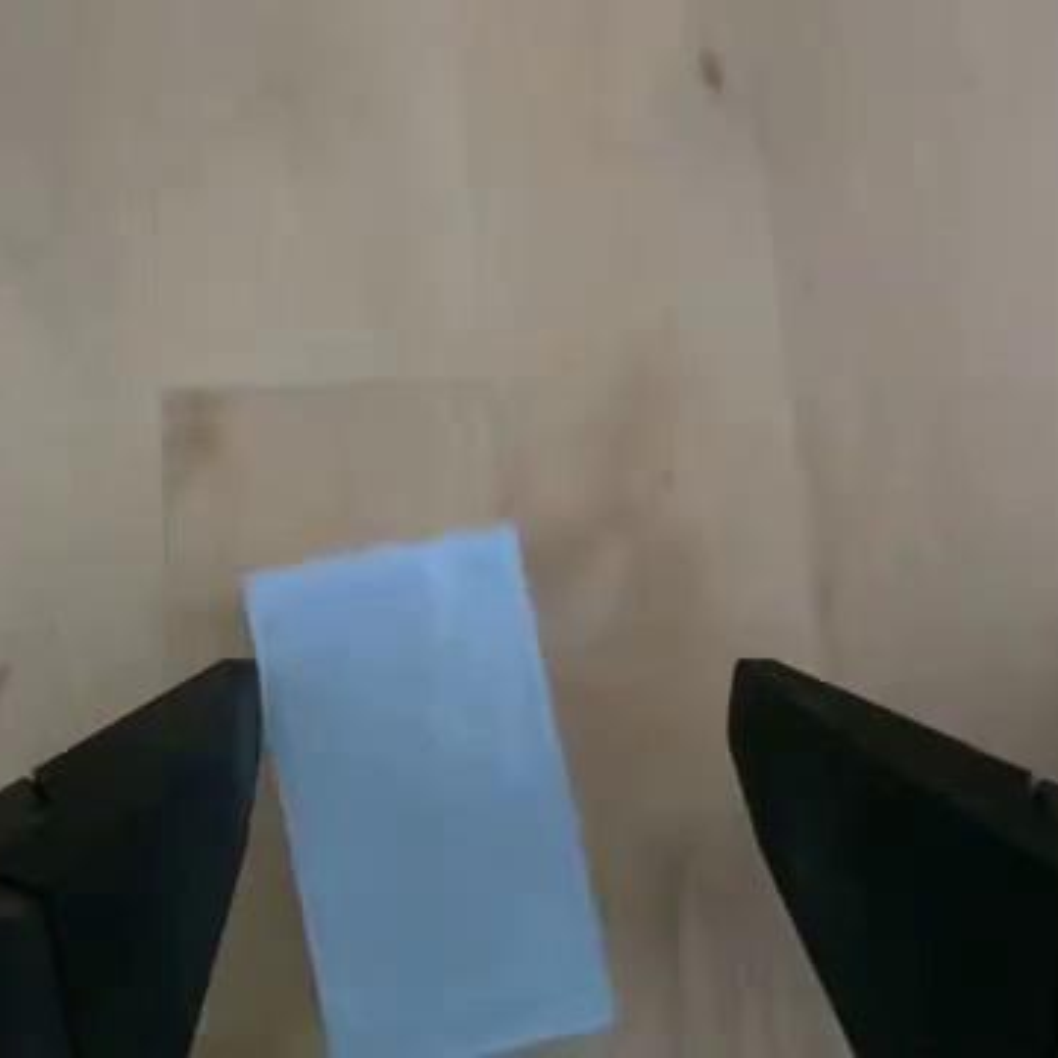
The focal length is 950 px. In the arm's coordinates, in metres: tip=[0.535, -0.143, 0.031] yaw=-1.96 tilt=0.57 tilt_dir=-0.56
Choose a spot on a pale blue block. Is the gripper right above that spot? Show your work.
Pale blue block: pixel (427, 780)
Where the gripper would land: (483, 694)
Gap right in the picture ≈ -0.007 m
Gap up in the picture ≈ -0.010 m
Picture right, in the arm's axes = (cos(yaw), sin(yaw)) = (cos(-1.96), sin(-1.96)) = (-0.379, -0.925)
Picture up, in the arm's axes = (-sin(yaw), cos(yaw)) = (0.925, -0.379)
Move = gap right × picture right + gap up × picture up = -0.007 × (-0.379, -0.925) + (-0.010) × (0.925, -0.379) = (-0.007, 0.010) m
New position = tip + move = (0.535, -0.143) + (-0.007, 0.010) = (0.528, -0.133) m
Length of the move = √((-0.007)² + 0.010²) = 0.012 m
Lined up (within 0.02 m)? 0.012 < 0.02, so yes
